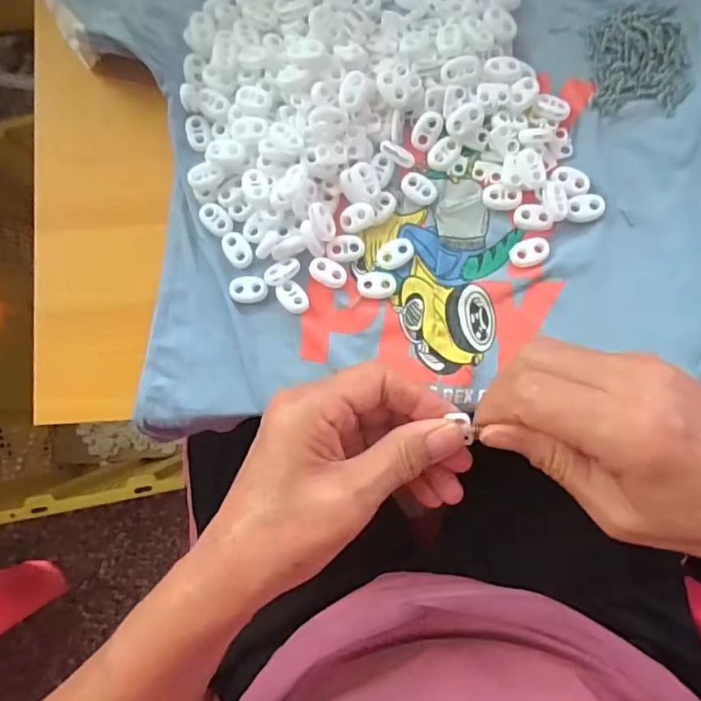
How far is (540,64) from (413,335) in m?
0.19

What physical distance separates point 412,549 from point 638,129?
1.228 ft

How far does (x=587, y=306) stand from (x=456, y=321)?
75 mm

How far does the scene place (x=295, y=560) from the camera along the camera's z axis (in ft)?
0.72

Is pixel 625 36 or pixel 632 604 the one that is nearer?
pixel 625 36

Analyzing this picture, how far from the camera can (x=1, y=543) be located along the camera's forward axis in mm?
856

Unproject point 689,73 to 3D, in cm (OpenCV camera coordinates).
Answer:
(20.0, -16.3, 32.3)

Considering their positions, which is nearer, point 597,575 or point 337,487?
point 337,487

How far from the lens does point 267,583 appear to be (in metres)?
0.22

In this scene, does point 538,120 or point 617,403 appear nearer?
point 617,403

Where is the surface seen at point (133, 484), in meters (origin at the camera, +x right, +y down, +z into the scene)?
(-0.245, 0.151, 0.614)

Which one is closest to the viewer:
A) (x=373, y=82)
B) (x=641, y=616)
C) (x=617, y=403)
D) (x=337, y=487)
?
(x=617, y=403)

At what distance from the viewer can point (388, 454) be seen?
23.7 cm

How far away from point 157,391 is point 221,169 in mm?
138

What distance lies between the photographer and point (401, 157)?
0.32m

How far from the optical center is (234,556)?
224 mm

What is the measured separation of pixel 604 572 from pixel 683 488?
0.30m

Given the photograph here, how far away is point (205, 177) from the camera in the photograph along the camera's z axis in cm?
32.4

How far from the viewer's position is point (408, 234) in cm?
32.7

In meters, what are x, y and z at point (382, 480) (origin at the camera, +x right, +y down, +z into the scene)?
(0.014, 0.055, 0.232)

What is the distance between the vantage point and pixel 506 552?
482mm

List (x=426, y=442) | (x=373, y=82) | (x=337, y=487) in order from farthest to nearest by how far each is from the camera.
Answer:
1. (x=373, y=82)
2. (x=426, y=442)
3. (x=337, y=487)

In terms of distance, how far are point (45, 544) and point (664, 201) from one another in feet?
3.10
